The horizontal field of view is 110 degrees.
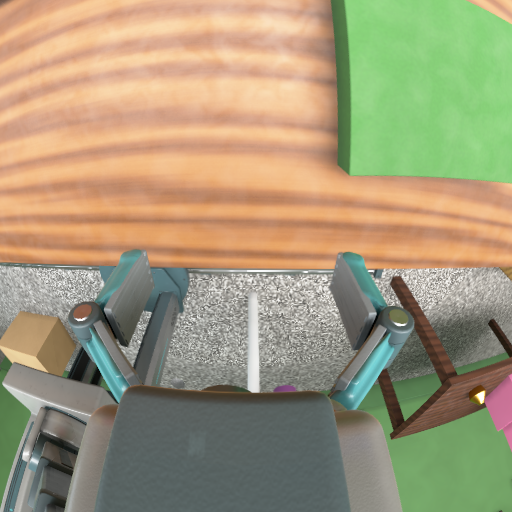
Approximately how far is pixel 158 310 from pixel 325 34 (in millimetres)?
1053

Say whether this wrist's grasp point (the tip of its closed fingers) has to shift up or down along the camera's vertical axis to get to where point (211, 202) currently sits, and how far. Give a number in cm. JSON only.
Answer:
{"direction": "up", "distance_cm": 7.9}

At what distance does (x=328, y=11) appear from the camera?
211 millimetres

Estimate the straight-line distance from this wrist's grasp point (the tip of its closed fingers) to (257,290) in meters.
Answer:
1.34

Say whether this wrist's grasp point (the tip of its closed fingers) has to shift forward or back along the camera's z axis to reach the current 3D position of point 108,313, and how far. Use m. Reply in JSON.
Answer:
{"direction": "back", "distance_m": 0.044}

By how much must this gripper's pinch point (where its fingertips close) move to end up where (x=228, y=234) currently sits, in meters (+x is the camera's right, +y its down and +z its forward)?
(-0.032, -0.038, 0.244)

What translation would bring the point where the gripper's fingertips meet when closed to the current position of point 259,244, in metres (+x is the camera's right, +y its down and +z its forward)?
(0.013, -0.024, 0.253)

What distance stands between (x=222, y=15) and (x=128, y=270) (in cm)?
30.2

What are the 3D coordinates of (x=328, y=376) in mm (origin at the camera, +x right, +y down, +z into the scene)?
(607, 1008, 2020)

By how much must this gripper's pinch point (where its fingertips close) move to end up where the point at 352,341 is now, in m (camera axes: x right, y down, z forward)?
(0.049, 0.030, -0.029)

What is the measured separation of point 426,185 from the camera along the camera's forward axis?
0.33 metres

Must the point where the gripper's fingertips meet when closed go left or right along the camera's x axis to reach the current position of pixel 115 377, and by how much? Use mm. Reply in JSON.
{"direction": "left", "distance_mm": 38}

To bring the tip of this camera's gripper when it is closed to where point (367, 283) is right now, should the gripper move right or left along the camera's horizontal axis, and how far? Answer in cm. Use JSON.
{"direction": "right", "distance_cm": 5.6}

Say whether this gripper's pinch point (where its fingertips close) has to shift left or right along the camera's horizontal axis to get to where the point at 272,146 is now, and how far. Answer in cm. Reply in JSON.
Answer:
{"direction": "right", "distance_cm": 2.8}

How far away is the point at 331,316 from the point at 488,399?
1.18 meters

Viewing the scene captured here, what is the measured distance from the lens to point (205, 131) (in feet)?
0.98

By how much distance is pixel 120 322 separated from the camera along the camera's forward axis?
0.10 m

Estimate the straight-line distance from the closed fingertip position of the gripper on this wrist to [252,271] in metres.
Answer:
1.21

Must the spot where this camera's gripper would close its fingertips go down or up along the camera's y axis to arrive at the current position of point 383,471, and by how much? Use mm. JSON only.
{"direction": "down", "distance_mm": 37}

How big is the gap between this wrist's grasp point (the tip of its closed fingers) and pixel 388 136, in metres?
0.24
